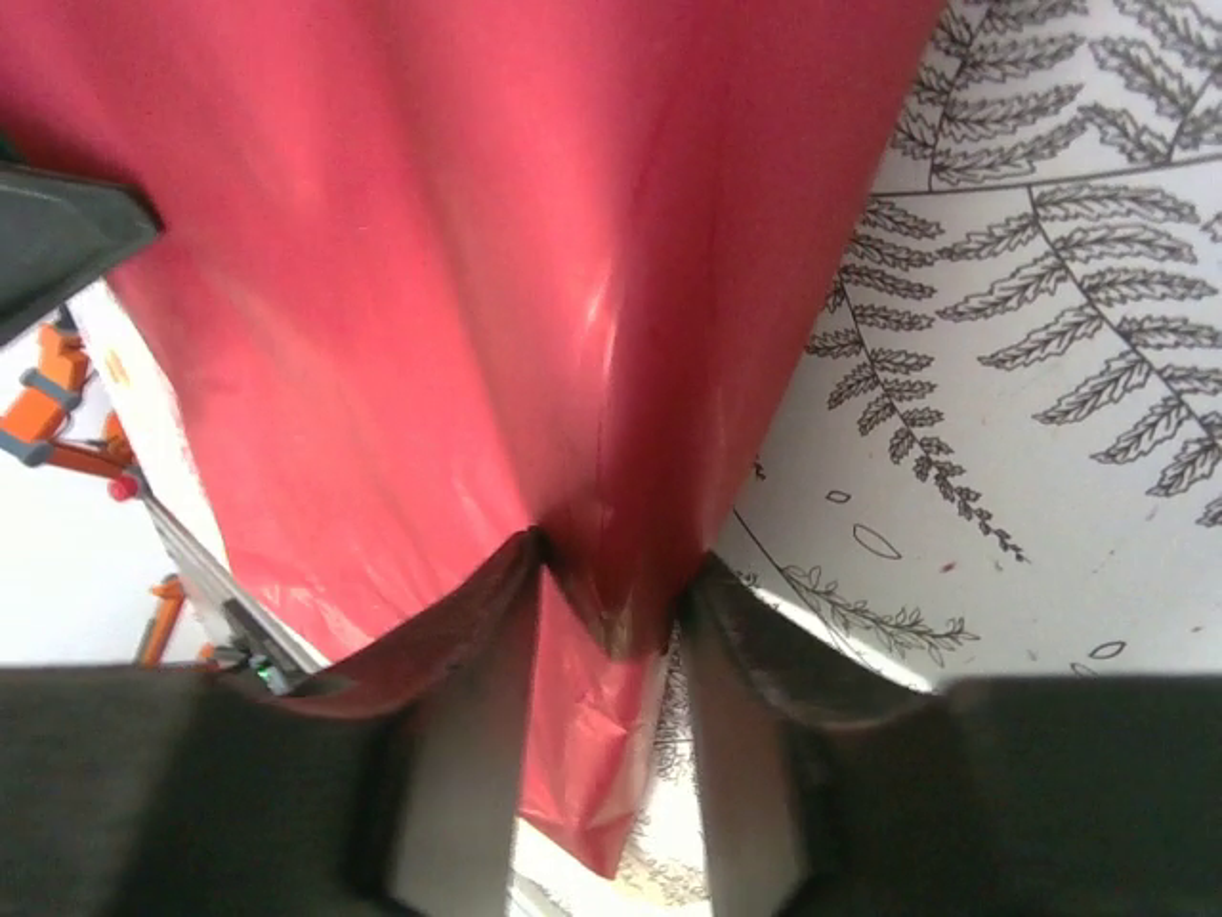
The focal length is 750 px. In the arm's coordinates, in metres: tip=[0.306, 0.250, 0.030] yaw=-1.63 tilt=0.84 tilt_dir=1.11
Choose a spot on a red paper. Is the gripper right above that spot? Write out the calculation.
Red paper: pixel (485, 277)
Where the gripper would land: (606, 552)
Error right in the image ≈ -0.009 m
Error up in the image ≈ 0.058 m
Image right, in the arm's axes = (cos(yaw), sin(yaw)) = (cos(-1.63), sin(-1.63)) = (-0.059, -0.998)
Image up, in the arm's axes = (-sin(yaw), cos(yaw)) = (0.998, -0.059)
Move = error right * image right + error up * image up = -0.009 * (-0.059, -0.998) + 0.058 * (0.998, -0.059) = (0.058, 0.006) m
Target = tip + move = (0.306, 0.250) + (0.058, 0.006) = (0.364, 0.256) m
Length of the move = sqrt(0.058^2 + 0.006^2) = 0.058 m
Lined up (within 0.02 m)? 0.058 >= 0.02, so no
